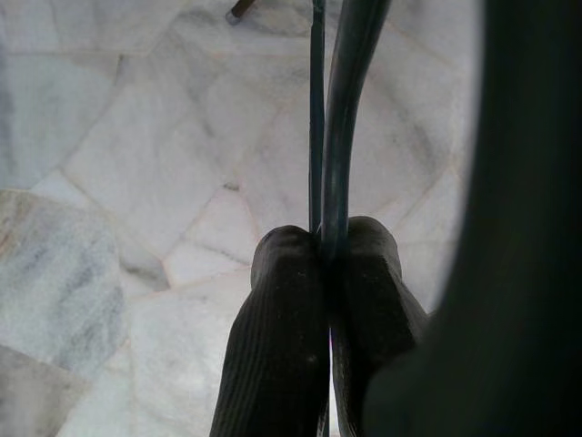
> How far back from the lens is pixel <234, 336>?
6.1cm
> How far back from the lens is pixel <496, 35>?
8.0cm
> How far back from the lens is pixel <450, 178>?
65.9cm
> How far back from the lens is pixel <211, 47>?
76.1cm
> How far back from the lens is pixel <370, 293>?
6.3cm
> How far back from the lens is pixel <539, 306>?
6.3cm
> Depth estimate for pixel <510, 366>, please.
6.2cm
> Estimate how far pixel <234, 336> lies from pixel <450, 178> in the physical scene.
67.5cm
